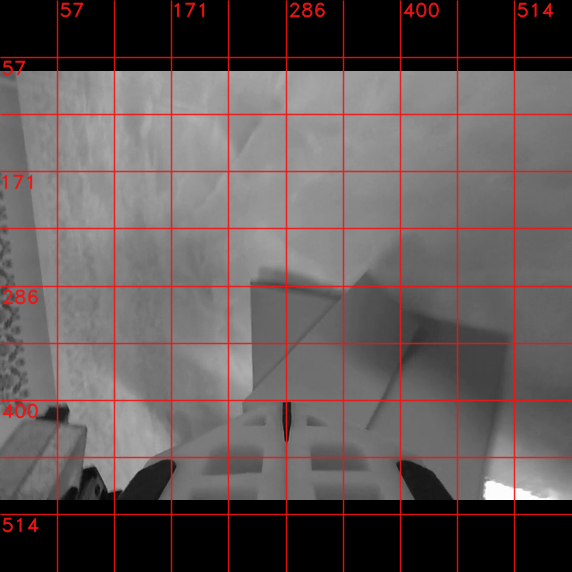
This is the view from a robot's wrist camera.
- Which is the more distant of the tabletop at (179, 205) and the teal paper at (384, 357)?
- the tabletop
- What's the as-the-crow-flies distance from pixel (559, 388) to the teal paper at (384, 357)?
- 0.044 m
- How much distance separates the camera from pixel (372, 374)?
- 0.113 m
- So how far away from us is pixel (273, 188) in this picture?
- 0.141 m
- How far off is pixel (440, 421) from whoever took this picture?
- 0.098 m
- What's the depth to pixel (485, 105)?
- 0.083 m
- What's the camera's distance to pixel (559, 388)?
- 0.079 m
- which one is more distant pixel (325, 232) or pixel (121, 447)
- pixel (121, 447)
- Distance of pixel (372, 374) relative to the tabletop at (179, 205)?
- 0.147 m
